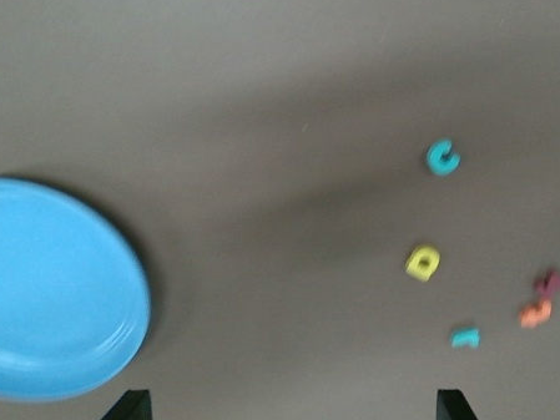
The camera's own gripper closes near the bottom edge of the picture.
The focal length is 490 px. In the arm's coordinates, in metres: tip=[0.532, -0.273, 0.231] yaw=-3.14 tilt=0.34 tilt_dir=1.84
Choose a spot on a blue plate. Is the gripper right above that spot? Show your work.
Blue plate: at (38, 298)
Going straight down, the gripper lands at: (282, 172)
Gap right in the picture ≈ -0.208 m
Gap up in the picture ≈ -0.097 m
Picture right, in the arm's axes = (cos(yaw), sin(yaw)) = (cos(-3.14), sin(-3.14)) = (-1.000, -0.002)
Picture up, in the arm's axes = (-sin(yaw), cos(yaw)) = (0.002, -1.000)
Move = gap right × picture right + gap up × picture up = -0.208 × (-1.000, -0.002) + (-0.097) × (0.002, -1.000) = (0.208, 0.097) m
New position = tip + move = (0.532, -0.273) + (0.208, 0.097) = (0.740, -0.176) m
Length of the move = √(0.208² + 0.097²) = 0.230 m
Lined up (within 0.02 m)? 0.230 ≥ 0.02, so no
